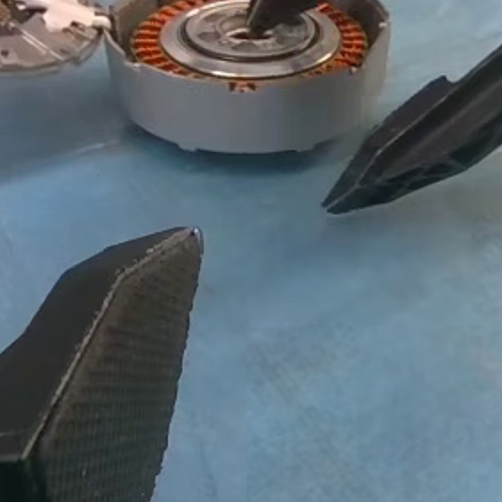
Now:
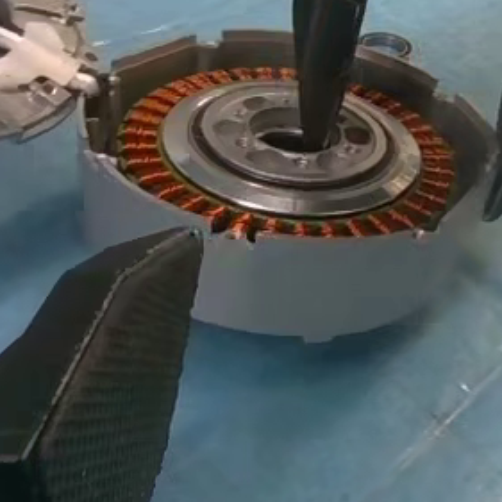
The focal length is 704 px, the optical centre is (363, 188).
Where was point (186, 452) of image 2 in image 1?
out of view
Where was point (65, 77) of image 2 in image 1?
moved
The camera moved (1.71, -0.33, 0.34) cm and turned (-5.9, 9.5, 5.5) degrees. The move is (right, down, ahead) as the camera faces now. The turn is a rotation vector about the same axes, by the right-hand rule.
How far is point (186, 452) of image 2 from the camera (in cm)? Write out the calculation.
In image 1: out of view, so can't triangulate
Depth ≈ 14.3 cm
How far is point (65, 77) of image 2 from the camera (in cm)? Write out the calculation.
In image 1: it moved, so can't triangulate
Depth ≈ 14.8 cm
